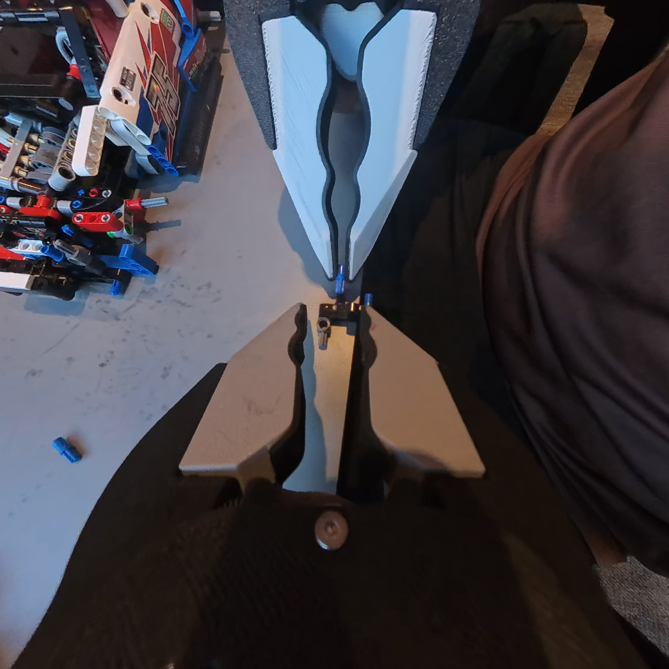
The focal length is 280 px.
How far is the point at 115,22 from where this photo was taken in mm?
167

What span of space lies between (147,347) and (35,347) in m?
0.069

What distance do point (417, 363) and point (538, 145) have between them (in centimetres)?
30.9

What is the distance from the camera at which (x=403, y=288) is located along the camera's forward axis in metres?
0.261

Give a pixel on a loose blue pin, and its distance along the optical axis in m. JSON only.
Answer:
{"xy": [67, 449], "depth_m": 0.149}

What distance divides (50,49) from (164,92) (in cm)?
11.1

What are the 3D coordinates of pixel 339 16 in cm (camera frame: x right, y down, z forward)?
(0.2, -13.1, 11.5)

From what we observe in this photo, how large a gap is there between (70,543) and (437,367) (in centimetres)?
19.9

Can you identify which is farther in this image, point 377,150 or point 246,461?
point 377,150

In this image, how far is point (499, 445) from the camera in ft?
0.225

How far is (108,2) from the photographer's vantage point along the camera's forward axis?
156 millimetres

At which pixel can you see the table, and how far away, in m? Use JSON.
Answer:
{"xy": [181, 362], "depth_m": 0.163}

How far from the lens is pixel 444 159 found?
0.940 ft

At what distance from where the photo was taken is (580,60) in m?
1.068

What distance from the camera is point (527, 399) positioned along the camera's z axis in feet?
0.681

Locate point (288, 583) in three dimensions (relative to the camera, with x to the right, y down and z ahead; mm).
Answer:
(-7, 39, 44)

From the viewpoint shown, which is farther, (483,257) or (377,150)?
(483,257)

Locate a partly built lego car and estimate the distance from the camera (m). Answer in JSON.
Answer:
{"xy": [90, 145], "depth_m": 0.148}

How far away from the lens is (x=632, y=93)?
0.181m

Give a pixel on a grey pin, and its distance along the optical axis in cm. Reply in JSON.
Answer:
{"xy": [323, 331], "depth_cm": 15.8}
